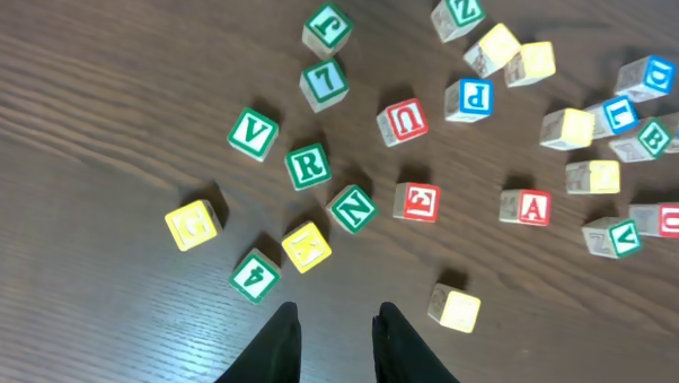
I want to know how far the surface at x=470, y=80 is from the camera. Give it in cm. 31.6 cm from the camera.
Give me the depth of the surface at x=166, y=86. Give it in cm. Somewhere near 30.5 cm.
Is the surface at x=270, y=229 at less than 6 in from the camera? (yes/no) no
